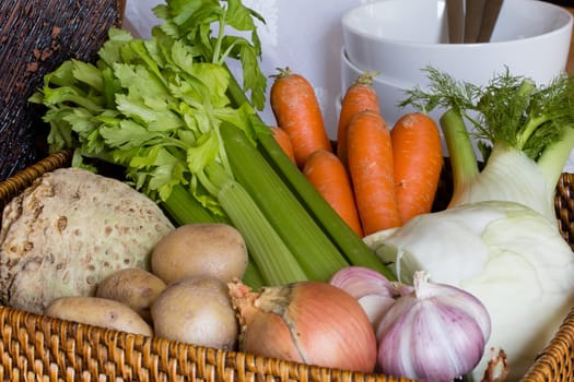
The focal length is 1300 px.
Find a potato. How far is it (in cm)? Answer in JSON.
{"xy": [98, 313], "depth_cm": 82.6}
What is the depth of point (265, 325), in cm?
78.6
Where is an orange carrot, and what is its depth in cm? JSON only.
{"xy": [372, 171], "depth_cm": 108.3}
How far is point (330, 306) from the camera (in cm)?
79.2
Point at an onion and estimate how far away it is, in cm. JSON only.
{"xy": [305, 325], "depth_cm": 78.0}
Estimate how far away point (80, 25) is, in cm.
112.8
